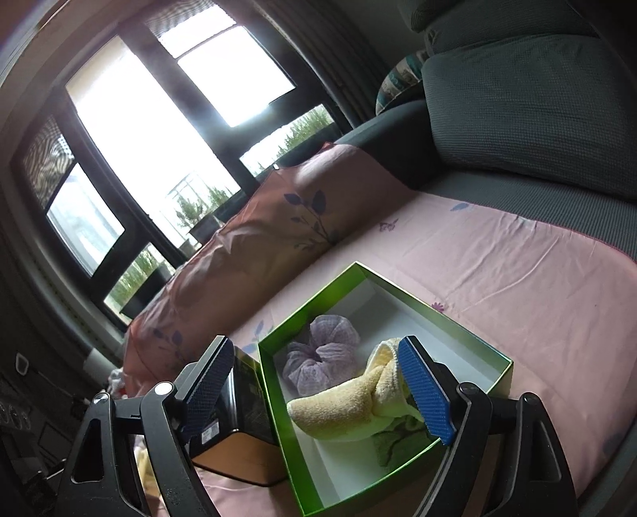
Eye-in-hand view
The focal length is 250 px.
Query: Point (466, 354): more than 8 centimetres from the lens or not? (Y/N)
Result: Y
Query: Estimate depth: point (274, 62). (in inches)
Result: 37.6 inches.
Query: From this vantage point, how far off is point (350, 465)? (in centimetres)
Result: I'd estimate 19.4 centimetres.
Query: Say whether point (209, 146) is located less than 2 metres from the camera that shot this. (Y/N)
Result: Y
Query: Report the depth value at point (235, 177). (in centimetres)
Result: I'd say 114.9 centimetres.
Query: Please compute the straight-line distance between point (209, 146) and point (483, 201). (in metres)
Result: Looks like 1.195 metres.
